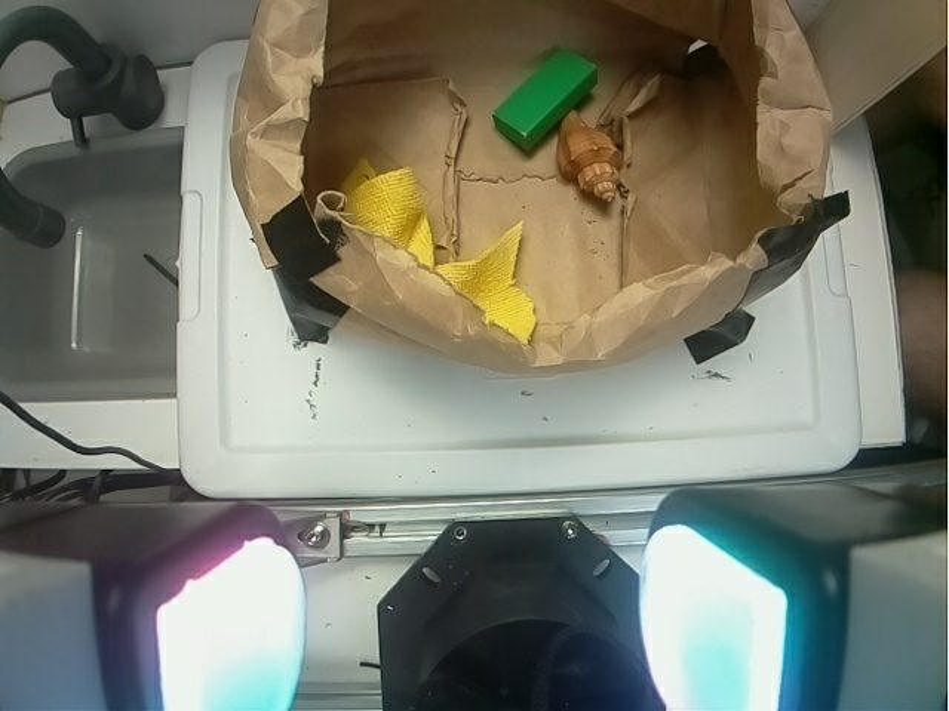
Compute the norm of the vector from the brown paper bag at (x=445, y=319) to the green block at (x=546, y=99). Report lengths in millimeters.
185
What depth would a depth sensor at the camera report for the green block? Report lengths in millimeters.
278
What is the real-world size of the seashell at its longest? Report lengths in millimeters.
45
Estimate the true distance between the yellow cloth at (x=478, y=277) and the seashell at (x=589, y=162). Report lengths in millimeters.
94
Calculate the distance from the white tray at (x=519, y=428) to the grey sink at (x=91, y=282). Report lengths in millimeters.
335
